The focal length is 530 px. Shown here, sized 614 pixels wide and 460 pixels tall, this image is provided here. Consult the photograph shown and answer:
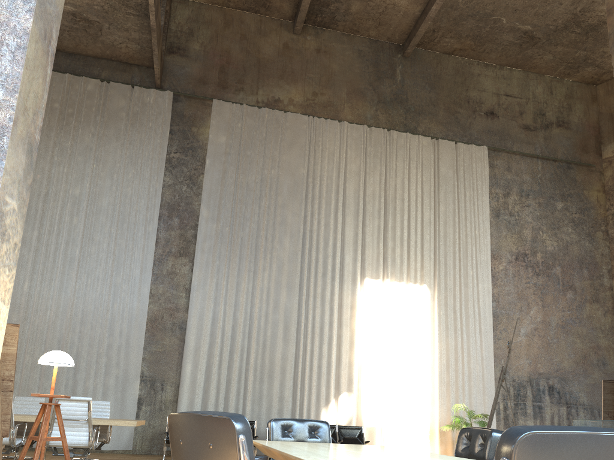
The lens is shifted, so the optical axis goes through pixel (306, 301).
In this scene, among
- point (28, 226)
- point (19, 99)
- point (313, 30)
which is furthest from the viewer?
point (313, 30)

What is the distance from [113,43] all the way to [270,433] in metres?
11.4

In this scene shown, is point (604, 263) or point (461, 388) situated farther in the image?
point (604, 263)

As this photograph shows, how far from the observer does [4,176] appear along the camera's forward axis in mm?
3633

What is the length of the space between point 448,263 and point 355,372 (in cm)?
387

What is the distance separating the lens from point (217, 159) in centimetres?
1298

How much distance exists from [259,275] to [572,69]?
11.6 m

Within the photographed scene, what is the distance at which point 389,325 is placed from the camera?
13123 millimetres

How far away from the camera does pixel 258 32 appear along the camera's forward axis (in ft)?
46.5

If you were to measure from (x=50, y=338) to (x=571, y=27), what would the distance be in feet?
50.1

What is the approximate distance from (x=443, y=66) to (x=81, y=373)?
504 inches

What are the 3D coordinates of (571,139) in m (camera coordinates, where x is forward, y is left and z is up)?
(15.82, -7.93, 4.85)

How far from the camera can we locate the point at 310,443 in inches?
161

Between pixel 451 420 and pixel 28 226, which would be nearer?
pixel 28 226

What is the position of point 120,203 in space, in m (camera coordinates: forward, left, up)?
(12.20, 4.33, 2.25)

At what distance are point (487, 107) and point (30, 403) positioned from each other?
14.0 meters

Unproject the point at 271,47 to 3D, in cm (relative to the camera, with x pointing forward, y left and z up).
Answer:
(1417, 96, 684)

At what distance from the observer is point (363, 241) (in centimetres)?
1342

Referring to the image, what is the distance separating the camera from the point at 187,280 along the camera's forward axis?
40.5 ft

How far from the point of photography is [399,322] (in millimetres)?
13162

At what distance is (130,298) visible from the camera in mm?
11837

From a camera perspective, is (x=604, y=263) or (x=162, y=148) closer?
(x=162, y=148)

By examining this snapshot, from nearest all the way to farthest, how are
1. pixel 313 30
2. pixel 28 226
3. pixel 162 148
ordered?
1. pixel 28 226
2. pixel 162 148
3. pixel 313 30
